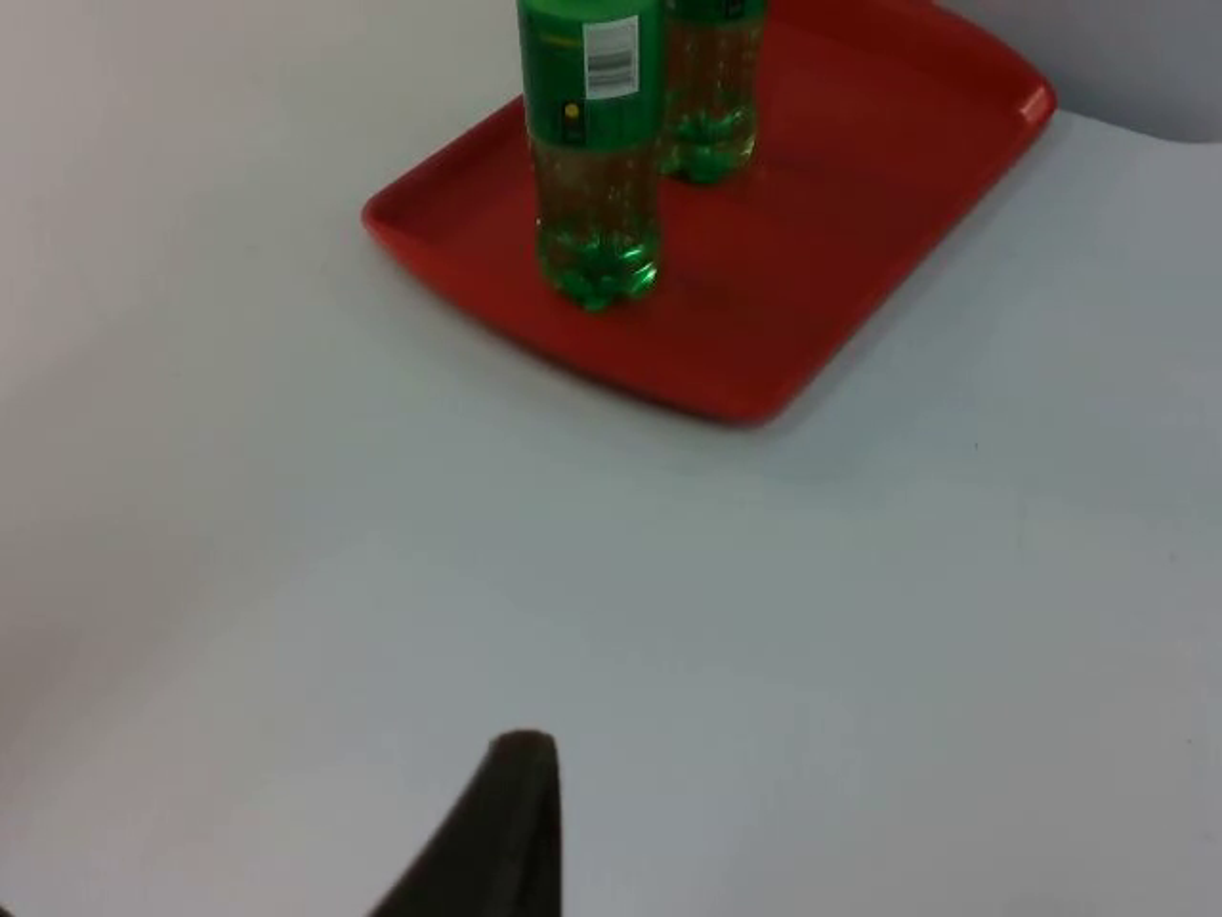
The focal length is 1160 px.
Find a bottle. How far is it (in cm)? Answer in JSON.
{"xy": [592, 52], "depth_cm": 47.4}
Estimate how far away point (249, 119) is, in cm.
70.0
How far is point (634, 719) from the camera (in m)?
0.436
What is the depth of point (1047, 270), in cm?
60.3
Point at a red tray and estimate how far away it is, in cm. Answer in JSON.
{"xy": [898, 109], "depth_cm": 69.6}
